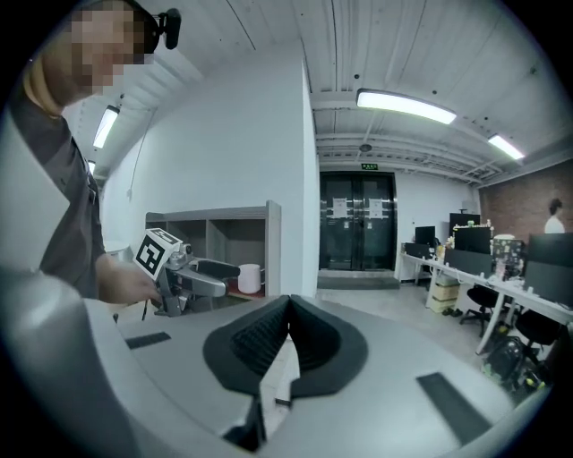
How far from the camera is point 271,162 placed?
554mm

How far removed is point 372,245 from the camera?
2.873 m

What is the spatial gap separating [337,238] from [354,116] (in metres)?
2.448

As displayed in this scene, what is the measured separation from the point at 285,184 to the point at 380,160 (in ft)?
10.019

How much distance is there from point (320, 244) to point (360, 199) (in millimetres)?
1463

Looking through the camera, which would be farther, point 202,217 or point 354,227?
point 354,227

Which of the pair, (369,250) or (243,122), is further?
(369,250)

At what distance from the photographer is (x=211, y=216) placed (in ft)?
1.561

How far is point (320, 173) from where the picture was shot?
313.7 centimetres

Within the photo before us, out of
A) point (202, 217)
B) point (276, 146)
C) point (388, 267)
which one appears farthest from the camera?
point (388, 267)

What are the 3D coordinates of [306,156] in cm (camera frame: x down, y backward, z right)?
(-34.1, -58.1, 8.1)

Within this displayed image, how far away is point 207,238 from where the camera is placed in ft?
1.504

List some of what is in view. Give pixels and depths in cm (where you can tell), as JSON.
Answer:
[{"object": "shelf", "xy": [235, 233], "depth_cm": 57.1}, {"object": "white cup", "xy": [249, 278]}]

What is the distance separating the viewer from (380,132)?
5.558 feet

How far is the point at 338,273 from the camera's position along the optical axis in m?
3.015

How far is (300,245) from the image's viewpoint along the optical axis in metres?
0.526

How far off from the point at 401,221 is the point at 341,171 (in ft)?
6.076

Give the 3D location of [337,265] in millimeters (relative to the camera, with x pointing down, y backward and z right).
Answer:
(868, -3090, 1174)
